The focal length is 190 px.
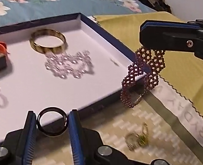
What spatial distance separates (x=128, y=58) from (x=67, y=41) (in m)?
0.114

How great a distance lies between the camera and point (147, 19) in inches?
19.55

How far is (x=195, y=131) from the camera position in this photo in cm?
25.2

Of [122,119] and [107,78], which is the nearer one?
[122,119]

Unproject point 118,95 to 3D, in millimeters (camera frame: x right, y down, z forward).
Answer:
(23, 16, 238)

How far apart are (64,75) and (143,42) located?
145mm

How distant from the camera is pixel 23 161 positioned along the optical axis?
0.239 feet

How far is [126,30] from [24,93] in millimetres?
278

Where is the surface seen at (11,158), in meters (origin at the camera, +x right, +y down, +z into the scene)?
(-0.039, 0.035, 0.072)

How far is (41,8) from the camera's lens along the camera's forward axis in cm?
55.2

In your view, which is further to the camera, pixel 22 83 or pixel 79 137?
pixel 22 83

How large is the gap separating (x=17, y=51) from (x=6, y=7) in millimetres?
342

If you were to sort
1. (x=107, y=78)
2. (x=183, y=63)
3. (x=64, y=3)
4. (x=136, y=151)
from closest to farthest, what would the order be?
1. (x=136, y=151)
2. (x=107, y=78)
3. (x=183, y=63)
4. (x=64, y=3)

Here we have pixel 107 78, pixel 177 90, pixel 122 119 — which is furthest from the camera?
pixel 177 90

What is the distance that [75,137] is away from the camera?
3.84 inches

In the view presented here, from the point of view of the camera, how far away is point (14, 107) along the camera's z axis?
7.82 inches

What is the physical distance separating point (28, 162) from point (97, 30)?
29.2cm

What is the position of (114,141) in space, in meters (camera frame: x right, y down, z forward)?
(0.018, 0.068, 0.209)

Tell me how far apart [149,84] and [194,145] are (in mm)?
140

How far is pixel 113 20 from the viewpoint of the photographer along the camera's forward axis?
0.416 meters

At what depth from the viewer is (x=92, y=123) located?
218 mm

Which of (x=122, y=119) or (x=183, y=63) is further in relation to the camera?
(x=183, y=63)

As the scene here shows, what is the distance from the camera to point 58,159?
0.174 m
